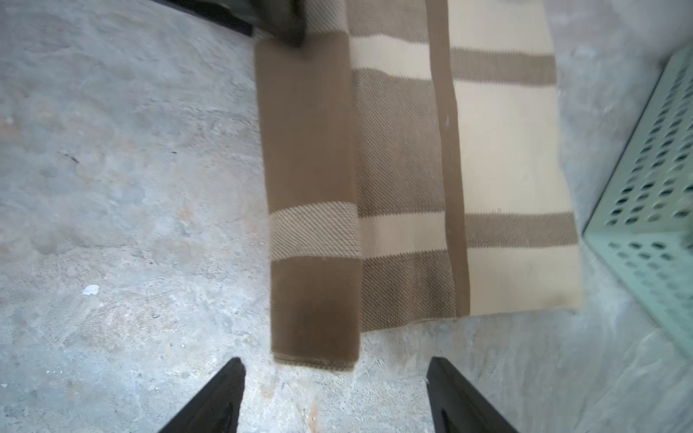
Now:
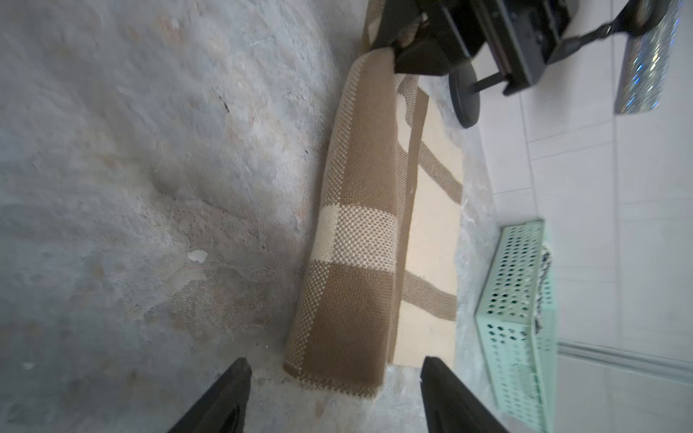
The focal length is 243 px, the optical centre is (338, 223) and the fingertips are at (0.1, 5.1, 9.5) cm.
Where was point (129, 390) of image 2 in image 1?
[70, 393]
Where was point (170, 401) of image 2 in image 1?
[104, 397]
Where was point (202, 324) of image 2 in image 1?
[112, 340]
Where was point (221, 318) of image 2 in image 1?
[128, 332]
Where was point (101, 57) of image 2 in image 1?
out of view
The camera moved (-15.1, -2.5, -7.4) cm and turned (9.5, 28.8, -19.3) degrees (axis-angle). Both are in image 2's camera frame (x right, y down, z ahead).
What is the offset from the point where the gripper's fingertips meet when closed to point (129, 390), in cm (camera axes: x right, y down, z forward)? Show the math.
Same point in image 1: (70, 393)
Lens distortion: small
Corrected for the turn = (70, 393) rotated by (-9.5, -28.8, 19.3) degrees = (-1513, 609)
Parallax in x = -1513 − 129 = -1642 px
Pixels from centre = -1513 − 338 = -1851 px
Depth = (focal length × move right − pixels from centre × move ahead) ÷ parallax = (243 × (-15.1) − (-1851) × (-7.4)) ÷ (-1642) = (-3669.3 − 13697.4) ÷ (-1642) = -17366.7 ÷ (-1642) = 10.6 cm
Right of the camera ≈ -9.2 cm
Down from the camera ≈ 6.8 cm
Offset = (right, down, depth) − fingertips = (-9.2, 6.8, 10.6) − (0.1, 5.1, 9.5) = (-9.3, 1.7, 1.1) cm
Between the fingers? no
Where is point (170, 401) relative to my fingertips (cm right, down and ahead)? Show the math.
Same point in image 1: (104, 397)
Lens distortion: small
Corrected for the turn = (104, 397) rotated by (-9.5, -28.8, 19.3) degrees = (-1011, 584)
Parallax in x = -1011 − 170 = -1181 px
Pixels from centre = -1011 − 338 = -1349 px
Depth = (focal length × move right − pixels from centre × move ahead) ÷ parallax = (243 × (-15.1) − (-1349) × (-7.4)) ÷ (-1181) = (-3669.3 − 9982.6) ÷ (-1181) = -13651.9 ÷ (-1181) = 11.6 cm
Right of the camera ≈ -8.1 cm
Down from the camera ≈ 7.9 cm
Offset = (right, down, depth) − fingertips = (-8.1, 7.9, 11.6) − (0.1, 5.1, 9.5) = (-8.2, 2.8, 2.1) cm
Between the fingers? no
